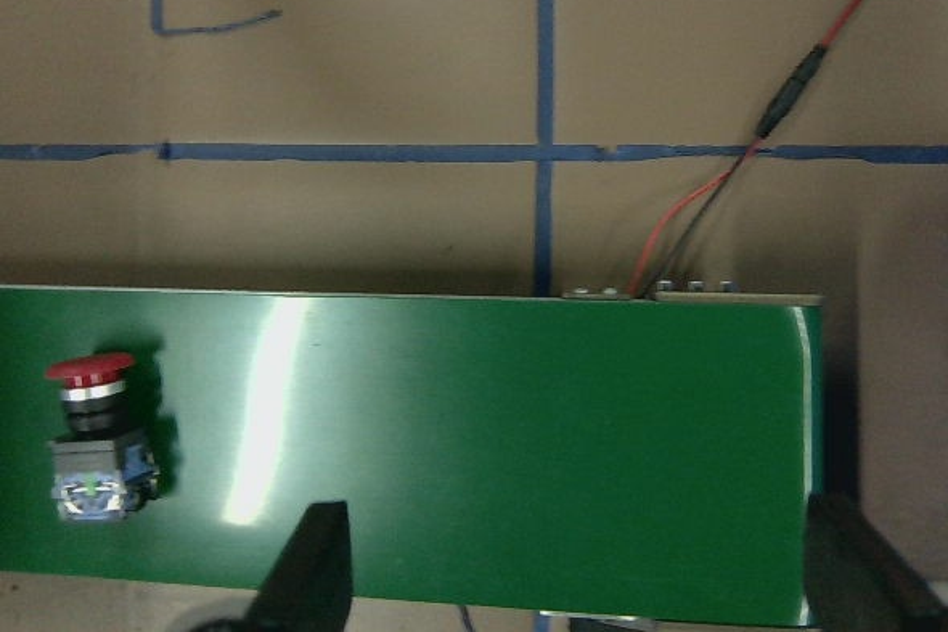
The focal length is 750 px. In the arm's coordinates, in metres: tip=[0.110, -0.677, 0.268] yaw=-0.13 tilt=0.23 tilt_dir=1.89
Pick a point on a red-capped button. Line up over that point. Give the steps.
Red-capped button: at (90, 370)
Where the gripper would land: (587, 403)
Offset right in the picture ≈ -0.244 m
Offset up in the picture ≈ 0.021 m
Picture right, in the arm's axes = (cos(yaw), sin(yaw)) = (cos(-0.13), sin(-0.13)) = (0.992, -0.130)
Picture up, in the arm's axes = (-sin(yaw), cos(yaw)) = (0.130, 0.992)
Move = offset right · picture right + offset up · picture up = -0.244 · (0.992, -0.130) + 0.021 · (0.130, 0.992) = (-0.239, 0.053) m
New position = tip + move = (0.110, -0.677) + (-0.239, 0.053) = (-0.129, -0.624) m
Distance to move = √((-0.239)² + 0.053²) = 0.245 m
Lined up before moving (within 0.02 m)? 0.245 ≥ 0.02, so no
